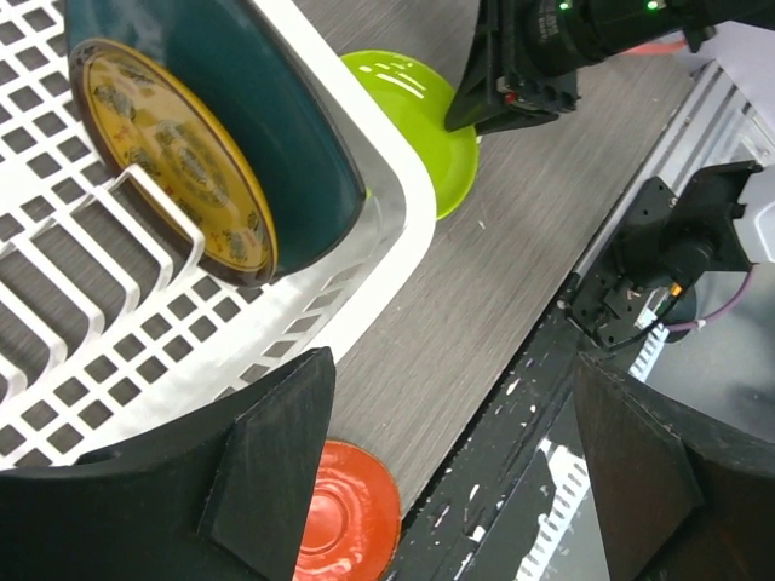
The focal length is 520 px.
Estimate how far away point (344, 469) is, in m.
0.38
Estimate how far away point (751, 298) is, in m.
0.62
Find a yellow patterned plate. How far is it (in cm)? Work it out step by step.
Pixel: (177, 157)
Opposite edges: (73, 55), (277, 249)
Size in the image = sqrt((277 - 73)^2 + (249 - 55)^2) = 282 px
True size ≈ 14.8 cm
Depth = focal length * true size / size in the image = 520 * 14.8 / 282 = 27.3 cm
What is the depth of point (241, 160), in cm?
24.8
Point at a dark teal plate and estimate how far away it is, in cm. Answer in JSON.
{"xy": [274, 133], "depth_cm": 24.2}
